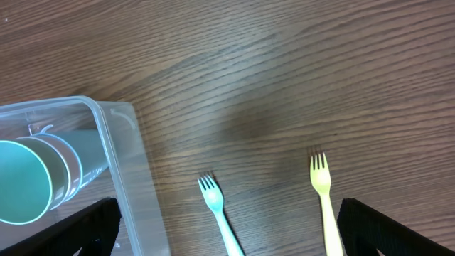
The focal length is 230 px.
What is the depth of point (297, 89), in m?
0.293
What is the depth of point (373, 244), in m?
0.073
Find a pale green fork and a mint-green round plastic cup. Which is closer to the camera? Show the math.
Pale green fork: at (320, 173), depth: about 30.2 cm
Mint-green round plastic cup: at (25, 183), depth: about 21.2 cm
Compare the depths: 21.2 < 30.2
Closer to the camera: mint-green round plastic cup
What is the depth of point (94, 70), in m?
0.307
